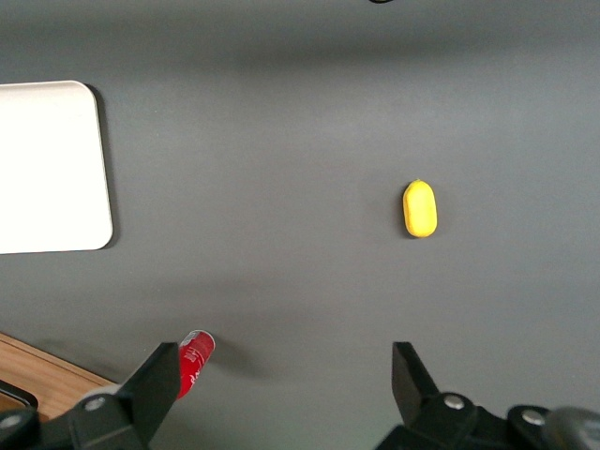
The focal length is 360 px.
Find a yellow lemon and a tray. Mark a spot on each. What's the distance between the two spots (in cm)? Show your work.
Yellow lemon: at (420, 207), depth ≈ 52.5 cm
Tray: at (47, 168), depth ≈ 57.6 cm
Offset across the image ≈ 58.6 cm
Depth offset = 57.6 − 52.5 = 5.1 cm
Straight-line distance = √(offset across the image² + depth offset²) = √(58.6² + 5.1²) = 58.8 cm
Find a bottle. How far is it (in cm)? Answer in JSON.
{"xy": [193, 361], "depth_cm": 53.9}
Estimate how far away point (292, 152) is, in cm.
56.9
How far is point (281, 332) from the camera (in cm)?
61.6
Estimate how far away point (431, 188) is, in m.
0.57
